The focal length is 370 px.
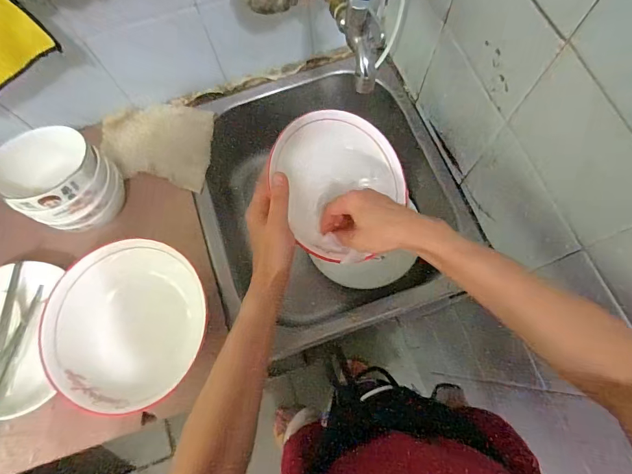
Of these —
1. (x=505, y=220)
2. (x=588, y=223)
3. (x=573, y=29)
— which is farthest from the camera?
(x=505, y=220)

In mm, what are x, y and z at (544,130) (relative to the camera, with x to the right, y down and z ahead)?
(216, -101, 352)

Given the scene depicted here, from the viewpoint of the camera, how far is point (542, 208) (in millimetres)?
388

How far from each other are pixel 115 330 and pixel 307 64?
1.577ft

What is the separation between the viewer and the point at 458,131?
49.1 centimetres

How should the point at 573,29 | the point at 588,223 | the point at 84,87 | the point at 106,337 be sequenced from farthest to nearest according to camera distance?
the point at 84,87
the point at 106,337
the point at 588,223
the point at 573,29

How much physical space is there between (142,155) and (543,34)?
0.521 m

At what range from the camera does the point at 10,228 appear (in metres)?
0.537

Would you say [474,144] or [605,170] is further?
[474,144]

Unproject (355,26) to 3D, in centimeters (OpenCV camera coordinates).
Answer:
(3.8, -20.3, 36.1)

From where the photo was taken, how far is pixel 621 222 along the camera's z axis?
305 mm

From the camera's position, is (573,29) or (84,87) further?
(84,87)

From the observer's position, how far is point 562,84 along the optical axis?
314mm

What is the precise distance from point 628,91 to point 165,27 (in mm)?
505

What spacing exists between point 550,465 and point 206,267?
0.597 m

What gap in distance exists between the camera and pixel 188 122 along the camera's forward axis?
57.6 cm

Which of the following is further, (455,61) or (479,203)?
(479,203)

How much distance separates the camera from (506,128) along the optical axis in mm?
401

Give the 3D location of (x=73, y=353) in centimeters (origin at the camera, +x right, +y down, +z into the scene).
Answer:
(-25.9, 12.5, 39.8)

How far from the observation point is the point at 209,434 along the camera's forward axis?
32.1 centimetres

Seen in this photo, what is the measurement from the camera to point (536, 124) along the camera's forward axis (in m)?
0.359

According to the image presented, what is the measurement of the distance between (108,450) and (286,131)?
118.8 centimetres

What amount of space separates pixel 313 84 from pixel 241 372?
47.2 cm
